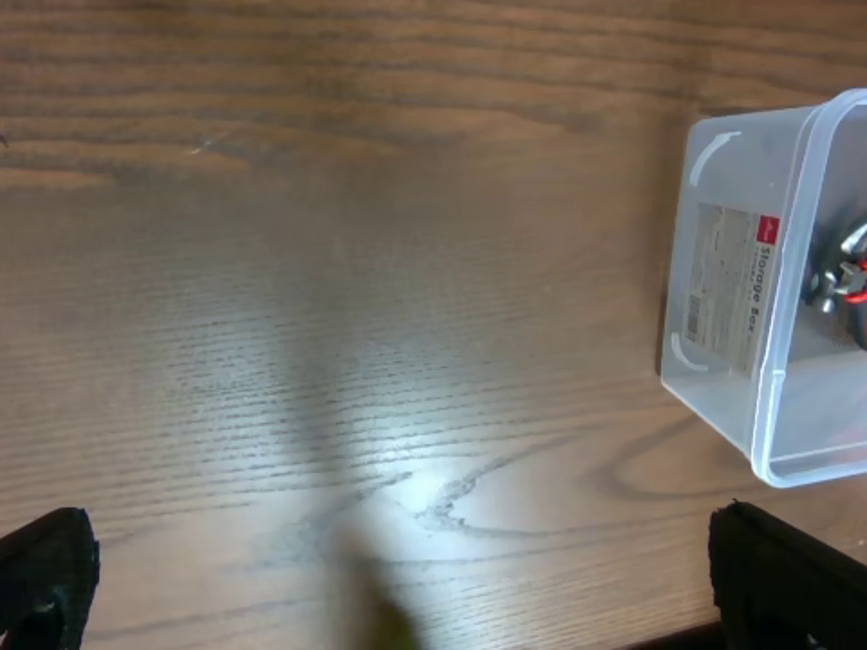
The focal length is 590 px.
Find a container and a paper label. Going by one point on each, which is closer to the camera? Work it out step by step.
Container: pixel (833, 412), depth: about 42.1 cm
Paper label: pixel (734, 255), depth: about 29.0 cm
Depths: 29.0 < 42.1
Closer to the camera: paper label
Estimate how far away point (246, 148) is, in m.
0.272
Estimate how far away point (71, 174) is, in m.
0.258
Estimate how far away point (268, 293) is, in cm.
29.5
